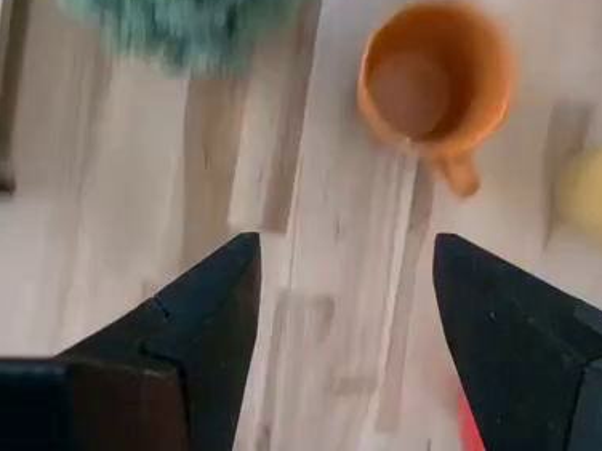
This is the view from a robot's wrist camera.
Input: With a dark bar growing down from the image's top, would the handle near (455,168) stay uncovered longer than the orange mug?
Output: yes
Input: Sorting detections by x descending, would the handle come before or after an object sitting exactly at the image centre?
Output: before
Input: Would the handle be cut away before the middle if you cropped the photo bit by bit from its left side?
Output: no
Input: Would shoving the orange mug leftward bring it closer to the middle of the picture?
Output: yes
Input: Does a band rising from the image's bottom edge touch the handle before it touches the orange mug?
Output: yes
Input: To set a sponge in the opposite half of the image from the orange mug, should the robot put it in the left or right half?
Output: left
